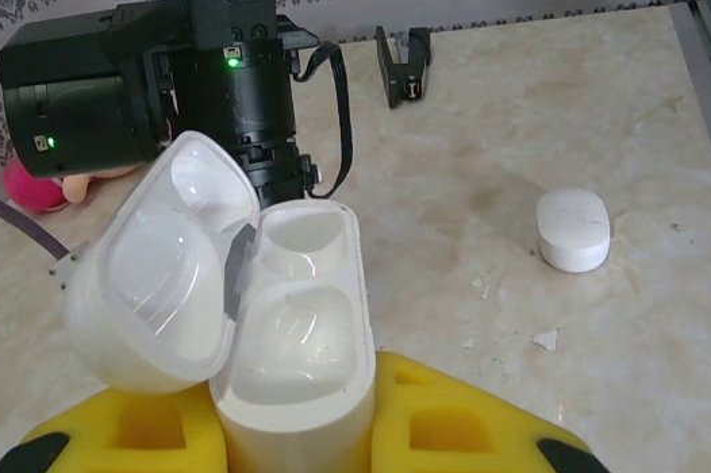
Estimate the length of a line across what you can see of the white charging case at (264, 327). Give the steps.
Real size ≈ 4.3 cm
Endpoints: (122, 206), (372, 418)
Apparent size = √((372 - 122)² + (418 - 206)²) = 328 px
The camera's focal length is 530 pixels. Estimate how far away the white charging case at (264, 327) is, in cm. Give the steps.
Depth = focal length × real size / apparent size = 530 × 4.3 / 328 = 6.9 cm
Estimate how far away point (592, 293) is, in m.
0.312
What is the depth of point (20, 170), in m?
0.556
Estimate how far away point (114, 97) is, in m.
0.230
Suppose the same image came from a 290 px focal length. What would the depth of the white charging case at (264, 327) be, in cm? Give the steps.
Depth = focal length × real size / apparent size = 290 × 4.3 / 328 = 3.8 cm
